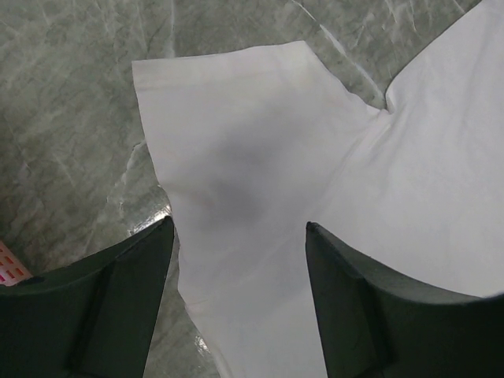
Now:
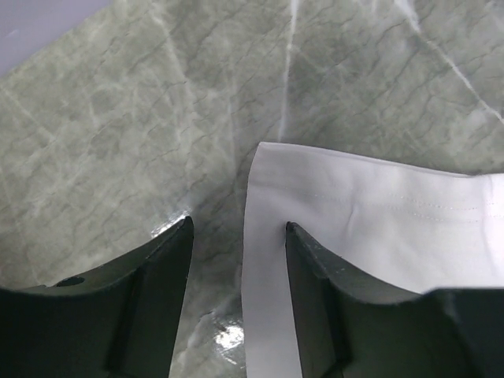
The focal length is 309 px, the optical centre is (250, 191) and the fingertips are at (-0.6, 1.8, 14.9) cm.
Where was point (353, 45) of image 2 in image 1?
out of view
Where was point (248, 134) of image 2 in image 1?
[152, 24]
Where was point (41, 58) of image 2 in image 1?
out of view
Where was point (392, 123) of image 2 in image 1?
[240, 12]
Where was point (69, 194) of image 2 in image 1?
[33, 71]
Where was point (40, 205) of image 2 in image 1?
[11, 80]
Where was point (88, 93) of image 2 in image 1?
[41, 2]
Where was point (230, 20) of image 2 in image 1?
out of view
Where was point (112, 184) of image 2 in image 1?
[63, 62]
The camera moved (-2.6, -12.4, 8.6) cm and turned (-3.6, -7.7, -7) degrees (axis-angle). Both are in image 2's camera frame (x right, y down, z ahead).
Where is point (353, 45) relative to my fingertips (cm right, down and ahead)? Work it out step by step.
Match in image 1: out of view, so can't triangulate
Depth by eye ≈ 14.6 cm
Right of the camera = (x − centre x) × depth ÷ focal length = (353 − 250) × 14.6 ÷ 309 = 4.9 cm
Down from the camera = (y − centre y) × depth ÷ focal length = (45 − 191) × 14.6 ÷ 309 = -6.9 cm
Offset = (right, down, depth) − fingertips = (4.9, -6.9, 14.6) − (-0.6, 1.8, 14.9) = (5.5, -8.7, -0.3) cm
If I closed now, would that point be between the fingertips? no
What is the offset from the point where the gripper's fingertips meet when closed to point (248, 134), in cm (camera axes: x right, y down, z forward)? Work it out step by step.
Match in image 1: (152, 24)
Lens distortion: small
Corrected for the turn = (152, 24) rotated by (3.6, 7.7, 7) degrees = (215, -5)
Disparity in y = -5 − 134 = -139 px
Pixels from centre = -5 − 191 = -196 px
Depth = (focal length × move down − pixels from centre × move ahead) ÷ disparity = (309 × (-12.4) − (-196) × 8.6) ÷ (-139) = (-3831.6 − (-1685.6)) ÷ (-139) = -2146 ÷ (-139) = 15.4 cm
Right of the camera = (x − centre x) × depth ÷ focal length = (248 − 250) × 15.4 ÷ 309 = -0.1 cm
Down from the camera = (y − centre y) × depth ÷ focal length = (134 − 191) × 15.4 ÷ 309 = -2.8 cm
Offset = (right, down, depth) − fingertips = (-0.1, -2.8, 15.4) − (-0.6, 1.8, 14.9) = (0.5, -4.6, 0.5) cm
If I closed now, would that point be between the fingertips? no
